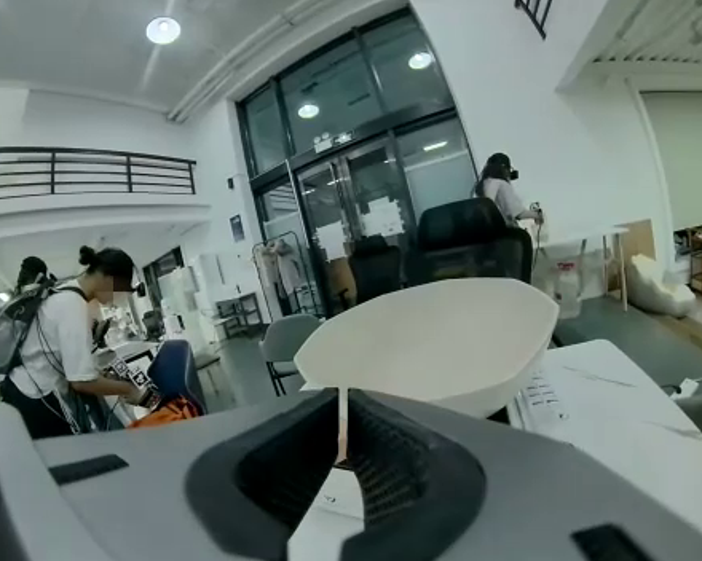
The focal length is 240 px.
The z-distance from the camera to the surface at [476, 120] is 224 centimetres.
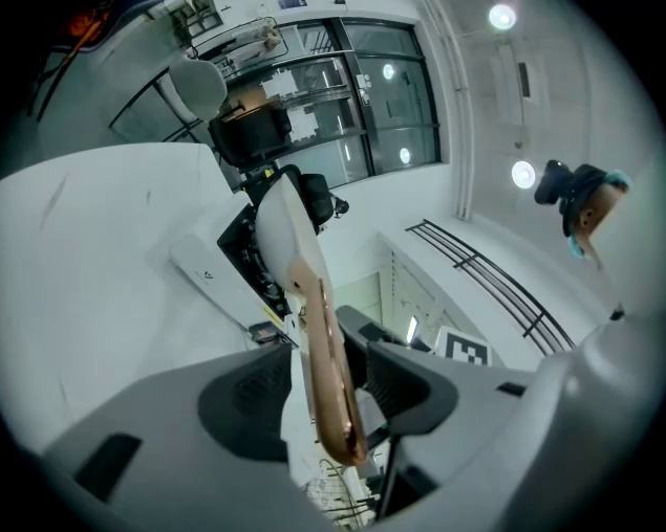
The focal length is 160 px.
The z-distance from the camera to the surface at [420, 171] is 288 centimetres.
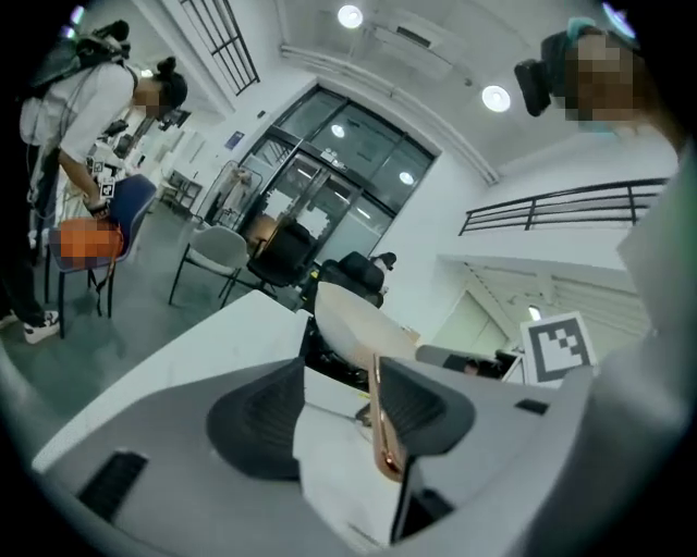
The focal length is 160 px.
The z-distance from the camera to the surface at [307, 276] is 333 centimetres.
